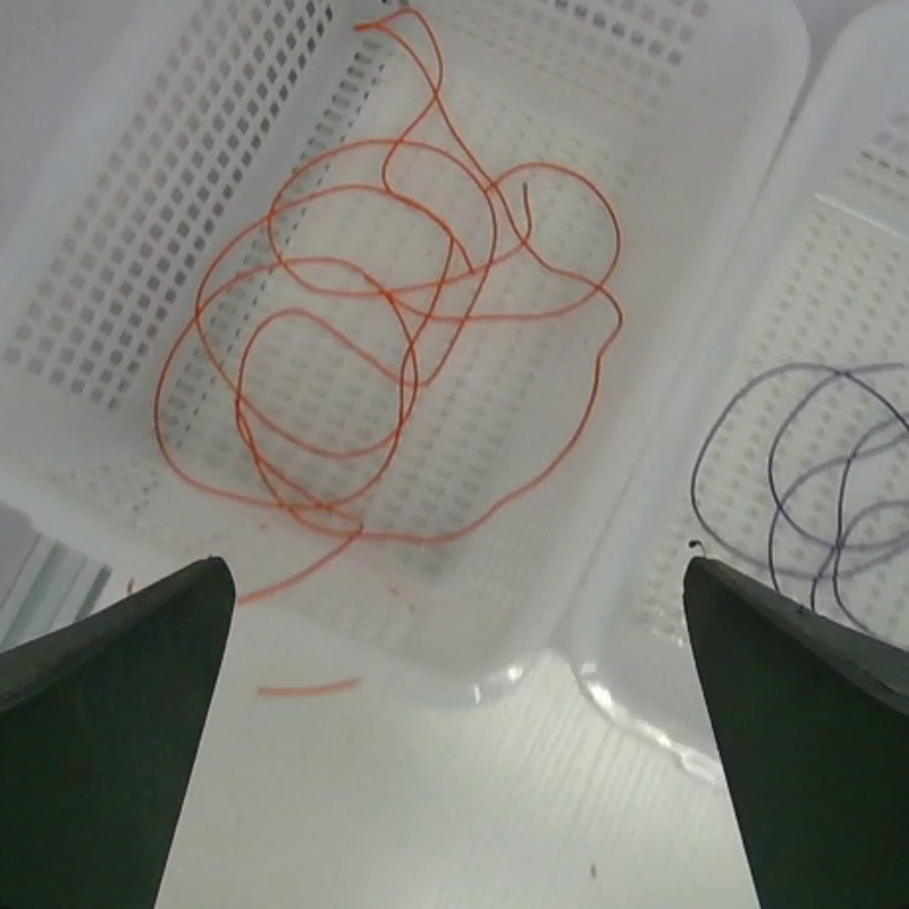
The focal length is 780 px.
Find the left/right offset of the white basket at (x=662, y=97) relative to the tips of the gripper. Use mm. 106 mm to the right
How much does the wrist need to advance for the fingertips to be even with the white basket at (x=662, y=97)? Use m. 0.332 m
